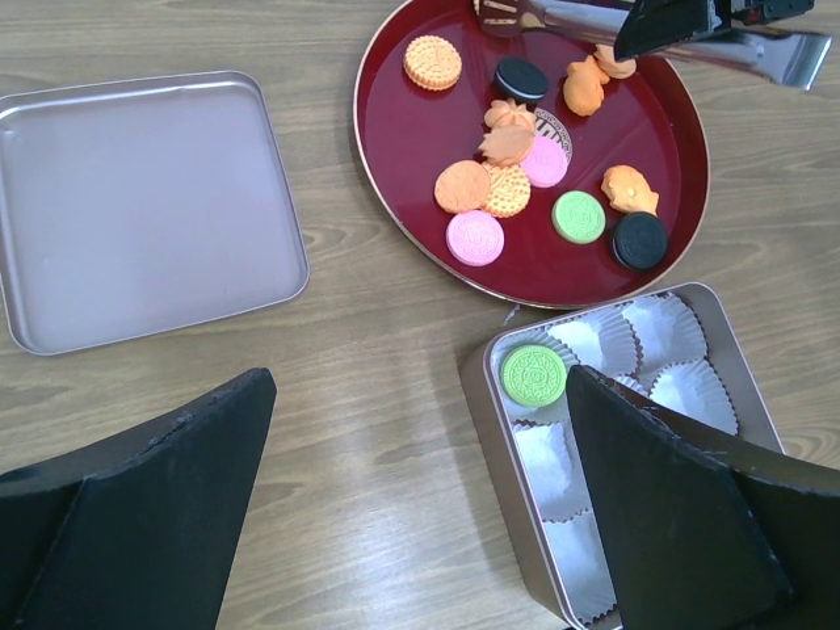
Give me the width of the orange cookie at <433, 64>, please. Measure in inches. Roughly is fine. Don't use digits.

two inches

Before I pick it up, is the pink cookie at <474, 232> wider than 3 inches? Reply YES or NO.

NO

